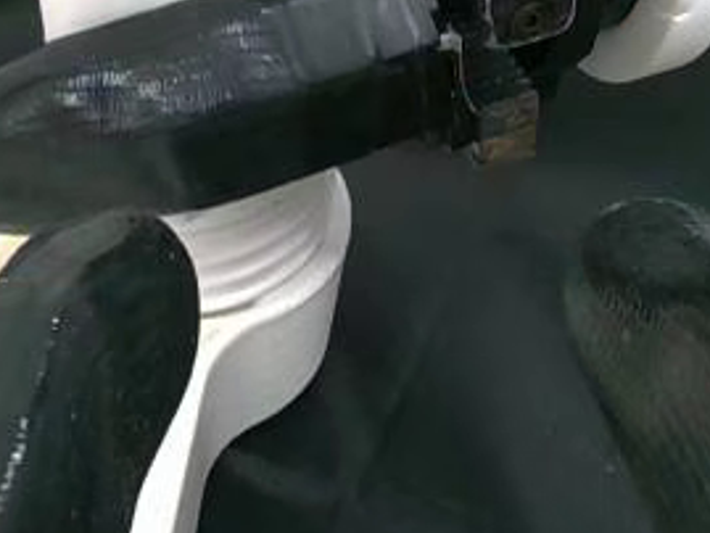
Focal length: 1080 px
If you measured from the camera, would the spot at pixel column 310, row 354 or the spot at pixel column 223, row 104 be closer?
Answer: The spot at pixel column 223, row 104
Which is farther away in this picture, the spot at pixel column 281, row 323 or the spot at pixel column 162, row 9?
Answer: The spot at pixel column 281, row 323
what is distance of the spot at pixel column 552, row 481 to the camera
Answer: ~20.5 centimetres
